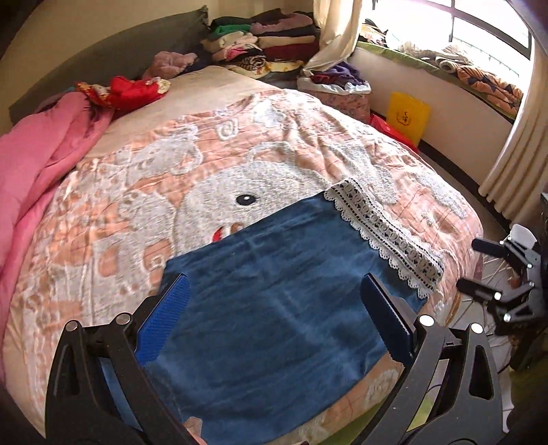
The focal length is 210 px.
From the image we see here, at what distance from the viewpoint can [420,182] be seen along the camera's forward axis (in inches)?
13.79

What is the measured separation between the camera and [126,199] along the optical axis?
1.052 ft

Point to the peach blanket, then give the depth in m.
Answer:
(137, 212), 0.304 m

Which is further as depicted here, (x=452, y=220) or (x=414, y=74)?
(x=414, y=74)

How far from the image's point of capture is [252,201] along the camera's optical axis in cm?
32.2

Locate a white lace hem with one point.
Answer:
(384,233)

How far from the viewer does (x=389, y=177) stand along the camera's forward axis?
353 mm

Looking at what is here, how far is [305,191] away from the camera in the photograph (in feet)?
1.068

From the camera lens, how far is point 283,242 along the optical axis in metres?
0.253

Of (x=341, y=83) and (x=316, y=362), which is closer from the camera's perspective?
(x=316, y=362)

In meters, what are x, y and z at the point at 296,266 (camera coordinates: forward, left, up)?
(0.236, -0.026, -0.055)

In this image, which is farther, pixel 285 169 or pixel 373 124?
pixel 373 124

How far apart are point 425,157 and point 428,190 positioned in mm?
1332

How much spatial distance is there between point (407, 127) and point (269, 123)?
4.208 feet

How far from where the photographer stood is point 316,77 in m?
1.258

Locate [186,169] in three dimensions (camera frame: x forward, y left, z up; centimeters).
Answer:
(37.6, 16.8, 9.5)

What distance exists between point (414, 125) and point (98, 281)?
1754 mm

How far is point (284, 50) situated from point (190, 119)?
4.376 ft

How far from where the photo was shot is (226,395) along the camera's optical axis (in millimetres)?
152
